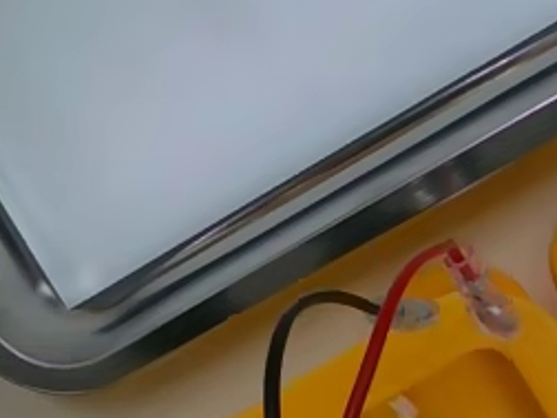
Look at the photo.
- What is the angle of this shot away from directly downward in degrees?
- 12 degrees.
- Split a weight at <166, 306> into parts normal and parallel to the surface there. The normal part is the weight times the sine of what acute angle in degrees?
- 19 degrees.
